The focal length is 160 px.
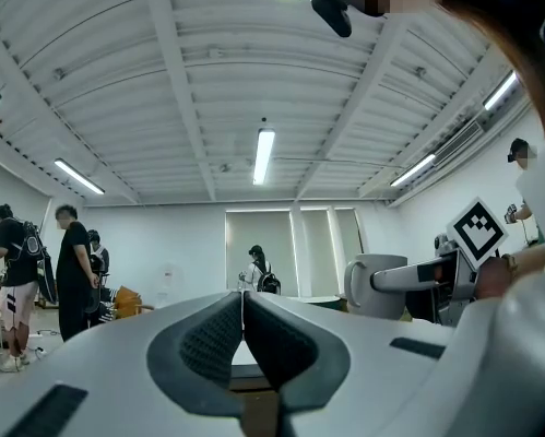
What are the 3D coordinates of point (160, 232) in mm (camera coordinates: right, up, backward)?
(-2775, -367, -3502)

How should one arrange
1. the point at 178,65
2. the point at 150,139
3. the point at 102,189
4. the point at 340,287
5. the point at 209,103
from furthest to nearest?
the point at 340,287, the point at 102,189, the point at 150,139, the point at 209,103, the point at 178,65

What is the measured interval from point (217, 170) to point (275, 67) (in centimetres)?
215.4

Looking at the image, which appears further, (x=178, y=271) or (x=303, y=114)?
(x=178, y=271)

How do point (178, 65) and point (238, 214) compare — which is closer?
point (178, 65)

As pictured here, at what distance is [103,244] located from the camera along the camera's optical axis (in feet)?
9.808

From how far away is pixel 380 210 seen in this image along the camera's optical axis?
5.089 metres

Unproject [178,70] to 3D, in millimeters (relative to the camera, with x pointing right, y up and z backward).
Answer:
(-867, 1488, -1110)

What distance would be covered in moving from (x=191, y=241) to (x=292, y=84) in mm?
3679

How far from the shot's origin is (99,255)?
1.751 metres

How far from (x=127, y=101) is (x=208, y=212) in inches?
118.04

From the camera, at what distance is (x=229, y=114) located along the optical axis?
1.900 m

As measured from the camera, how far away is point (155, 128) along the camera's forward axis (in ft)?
5.889

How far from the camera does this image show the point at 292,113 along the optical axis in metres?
2.047

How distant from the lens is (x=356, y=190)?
187.92 inches

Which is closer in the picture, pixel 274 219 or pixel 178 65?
pixel 178 65

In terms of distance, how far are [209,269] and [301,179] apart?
9.916 ft

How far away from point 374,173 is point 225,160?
3.643m

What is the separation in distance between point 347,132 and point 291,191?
2.236 metres

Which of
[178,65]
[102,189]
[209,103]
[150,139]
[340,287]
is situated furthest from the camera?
[340,287]

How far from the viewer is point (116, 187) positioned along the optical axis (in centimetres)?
253.8

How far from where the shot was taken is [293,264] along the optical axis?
4.115m

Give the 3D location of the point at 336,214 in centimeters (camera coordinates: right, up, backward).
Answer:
(190.0, 10.5, -481.8)
